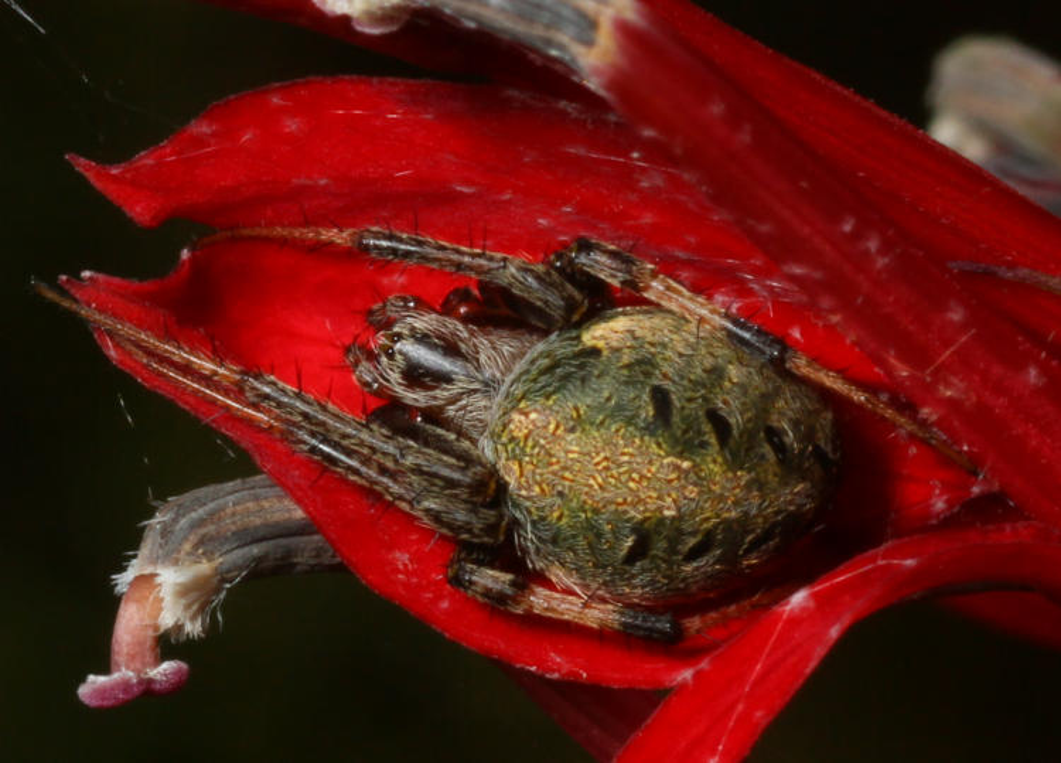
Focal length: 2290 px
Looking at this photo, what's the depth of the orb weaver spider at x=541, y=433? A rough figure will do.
The depth is 4 cm.
